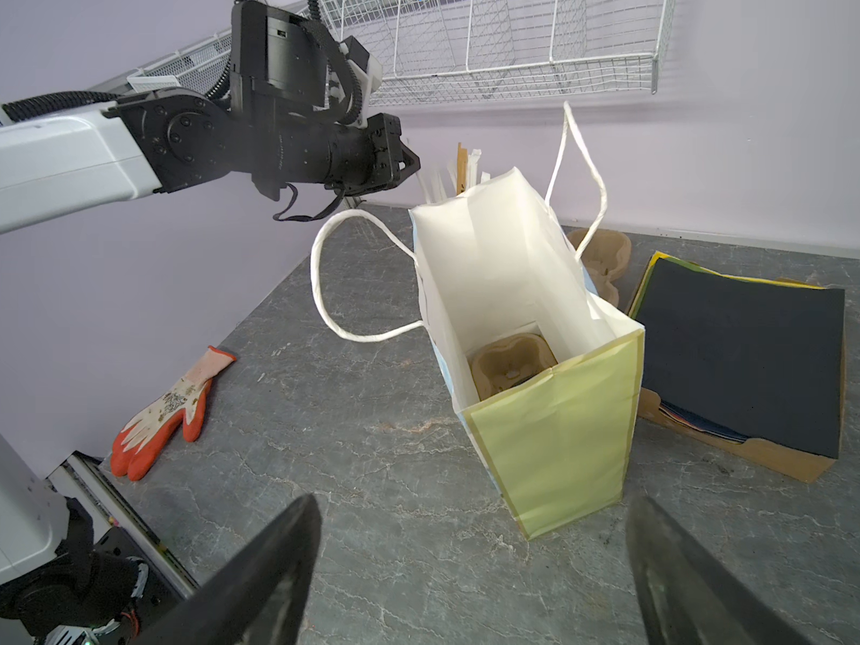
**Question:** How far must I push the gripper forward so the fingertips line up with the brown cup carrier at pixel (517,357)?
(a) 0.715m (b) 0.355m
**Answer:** b

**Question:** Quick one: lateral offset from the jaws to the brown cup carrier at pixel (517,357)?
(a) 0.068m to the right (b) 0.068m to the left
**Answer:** a

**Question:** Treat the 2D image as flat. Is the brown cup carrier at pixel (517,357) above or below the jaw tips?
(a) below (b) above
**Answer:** b

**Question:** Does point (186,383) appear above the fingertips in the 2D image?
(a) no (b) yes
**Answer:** b

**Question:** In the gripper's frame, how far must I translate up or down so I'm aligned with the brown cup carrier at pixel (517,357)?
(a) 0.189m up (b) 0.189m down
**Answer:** b

